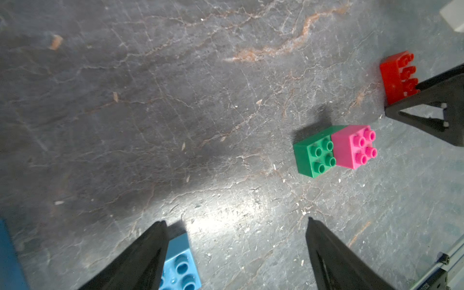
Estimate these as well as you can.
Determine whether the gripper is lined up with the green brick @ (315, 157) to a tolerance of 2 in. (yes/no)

No.

